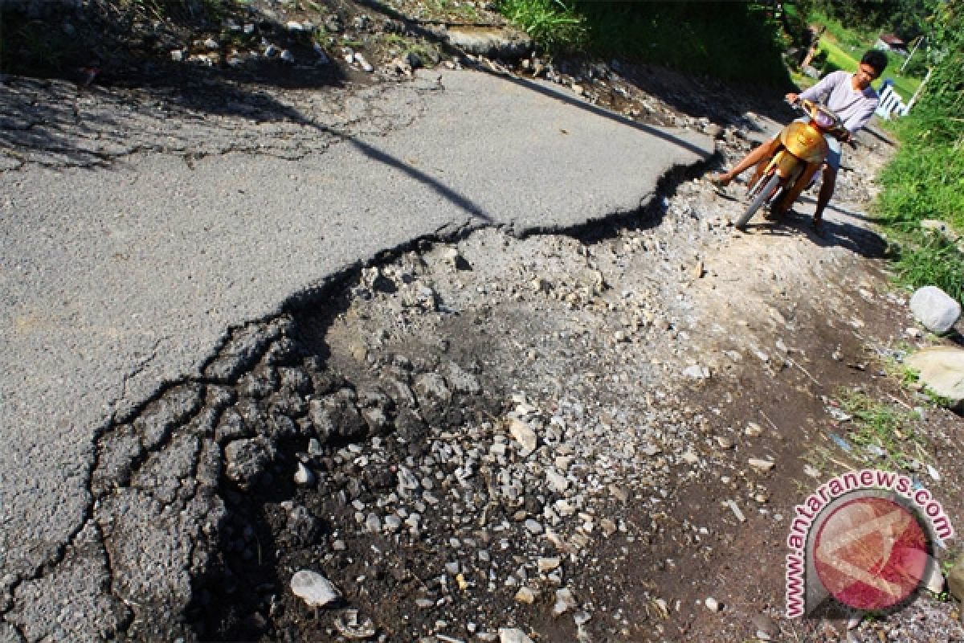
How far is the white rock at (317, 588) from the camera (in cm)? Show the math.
Edge pixels: (293, 574), (333, 603)
Physical span ≈ 16.1 cm
Span in the image = √((333 - 293)² + (603 - 574)²) = 49 px
Focal length ≈ 720 px
Depth = focal length · physical span / span in the image = 720 · 16.1 / 49 = 236.6 cm
